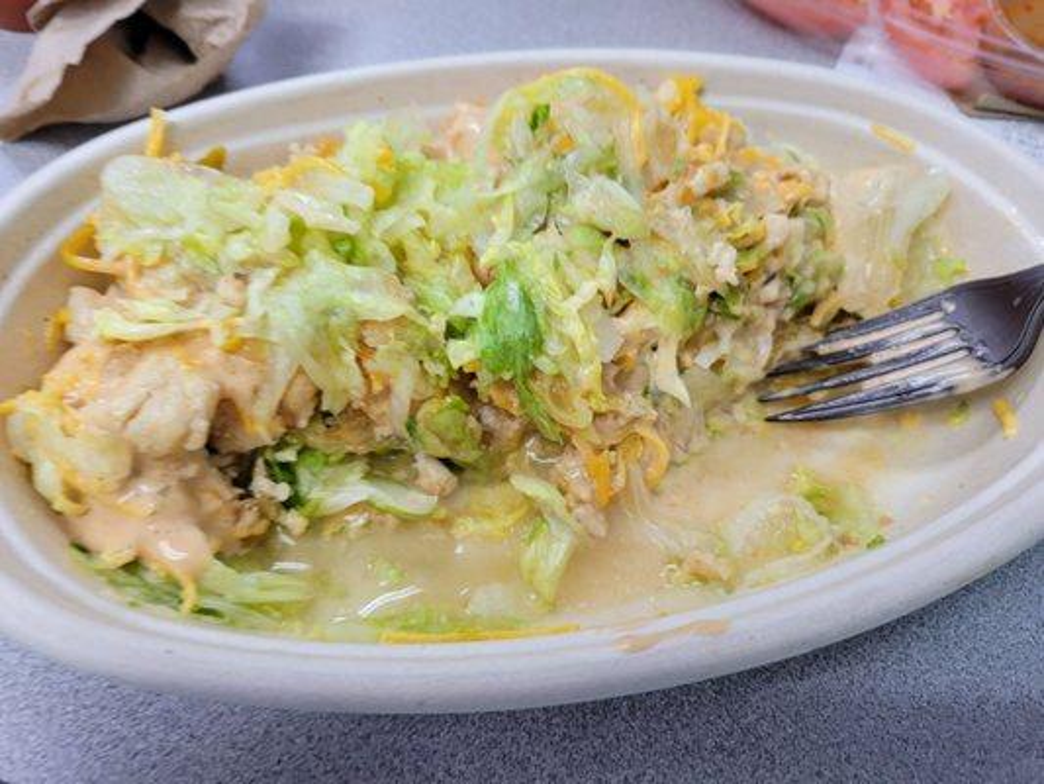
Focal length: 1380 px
Actual length of the fork tines, please. Report lengths in centimetres. Answer in JSON. Answer: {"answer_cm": 4.3}
I want to know how far the fork tines is from the camera. Report lengths in centimetres. Answer in JSON. Answer: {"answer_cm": 27.7}
